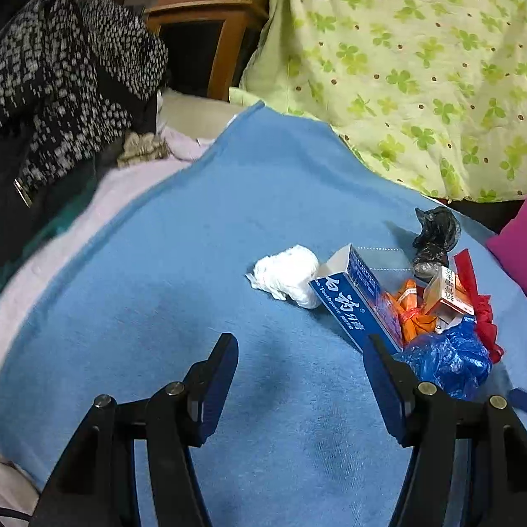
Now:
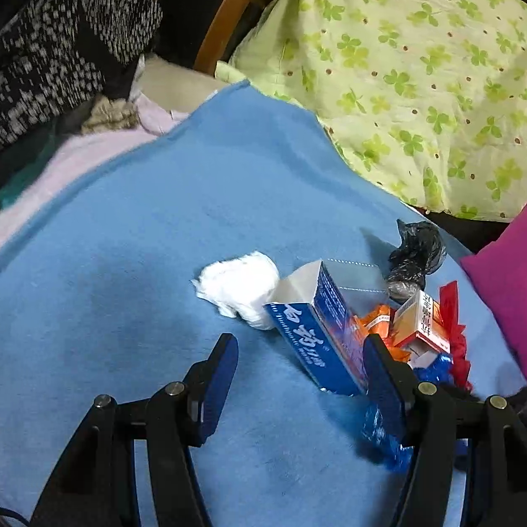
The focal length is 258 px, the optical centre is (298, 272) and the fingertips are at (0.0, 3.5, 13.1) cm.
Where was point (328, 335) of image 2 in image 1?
[363, 299]
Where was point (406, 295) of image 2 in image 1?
[431, 273]
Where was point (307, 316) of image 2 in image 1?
[344, 283]
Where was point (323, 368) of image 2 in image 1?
[362, 331]
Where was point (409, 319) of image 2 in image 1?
[434, 292]
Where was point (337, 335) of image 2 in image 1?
[371, 301]
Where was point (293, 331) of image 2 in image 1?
[335, 300]
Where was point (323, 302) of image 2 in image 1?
[355, 273]
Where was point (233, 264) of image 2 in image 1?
[279, 256]
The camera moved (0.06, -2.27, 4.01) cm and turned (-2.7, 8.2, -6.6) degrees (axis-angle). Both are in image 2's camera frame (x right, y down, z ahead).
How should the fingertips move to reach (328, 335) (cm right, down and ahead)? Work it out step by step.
Match in image 1: (363, 299)
Lens distortion: small
Corrected for the turn = (363, 299) rotated by (2.7, -8.2, 6.6) degrees = (322, 291)
Parallax in y = 291 - 335 = -44 px
Pixels from centre = 291 - 272 = 19 px
Depth = (focal length × move down - pixels from centre × move ahead) / parallax = (258 × (-2.27) - 19 × 4.01) / (-44) = (-585.66 - 76.19) / (-44) = -661.85 / (-44) = 15.0 cm
Right of the camera = (x - centre x) × depth / focal length = (328 - 298) × 15.0 / 258 = 1.7 cm
Down from the camera = (y - centre y) × depth / focal length = (335 - 272) × 15.0 / 258 = 3.7 cm
From the fingertips = (right, down, depth) - fingertips = (1.7, 3.7, 15.0) - (0.0, 3.5, 13.1) = (1.7, 0.2, 1.9) cm
Would closing now pinch that exact spot? no
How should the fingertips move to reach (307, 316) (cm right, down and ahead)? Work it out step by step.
Match in image 1: (344, 283)
Lens distortion: small
Corrected for the turn = (344, 283) rotated by (2.7, -8.2, 6.6) degrees = (306, 274)
Parallax in y = 274 - 316 = -42 px
Pixels from centre = 274 - 272 = 2 px
Depth = (focal length × move down - pixels from centre × move ahead) / parallax = (258 × (-2.27) - 2 × 4.01) / (-42) = (-585.66 - 8.02) / (-42) = -593.68 / (-42) = 14.1 cm
Right of the camera = (x - centre x) × depth / focal length = (307 - 298) × 14.1 / 258 = 0.5 cm
Down from the camera = (y - centre y) × depth / focal length = (316 - 272) × 14.1 / 258 = 2.4 cm
From the fingertips = (right, down, depth) - fingertips = (0.5, 2.4, 14.1) - (0.0, 3.5, 13.1) = (0.5, -1.1, 1.0) cm
Would closing now pinch that exact spot? maybe
